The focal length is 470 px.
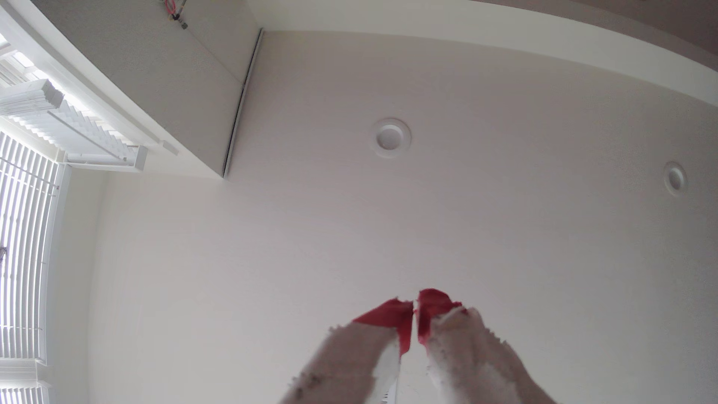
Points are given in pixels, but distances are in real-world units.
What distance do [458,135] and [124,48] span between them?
2.392 feet

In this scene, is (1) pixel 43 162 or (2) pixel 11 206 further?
(1) pixel 43 162

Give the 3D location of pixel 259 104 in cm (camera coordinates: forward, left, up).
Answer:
(107.4, 28.8, 26.2)

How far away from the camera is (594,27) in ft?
2.908

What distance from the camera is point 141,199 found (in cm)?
105.7

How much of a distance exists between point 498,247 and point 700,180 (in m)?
0.635

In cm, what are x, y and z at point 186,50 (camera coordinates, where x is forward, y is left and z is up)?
(73.4, 35.1, 29.6)

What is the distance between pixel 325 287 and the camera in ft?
3.149

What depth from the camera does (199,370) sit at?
944 mm

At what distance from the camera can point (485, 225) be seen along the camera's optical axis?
3.141ft

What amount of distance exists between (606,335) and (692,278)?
0.986ft

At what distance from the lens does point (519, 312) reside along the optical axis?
0.905m

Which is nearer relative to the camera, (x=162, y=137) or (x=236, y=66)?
(x=162, y=137)

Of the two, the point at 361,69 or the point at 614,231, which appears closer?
the point at 614,231

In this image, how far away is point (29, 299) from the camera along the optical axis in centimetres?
80.1

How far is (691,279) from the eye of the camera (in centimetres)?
87.7

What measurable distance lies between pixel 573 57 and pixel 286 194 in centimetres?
78.6

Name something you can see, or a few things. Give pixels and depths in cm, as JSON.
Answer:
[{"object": "ceiling", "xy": [466, 213], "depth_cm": 96.7}]
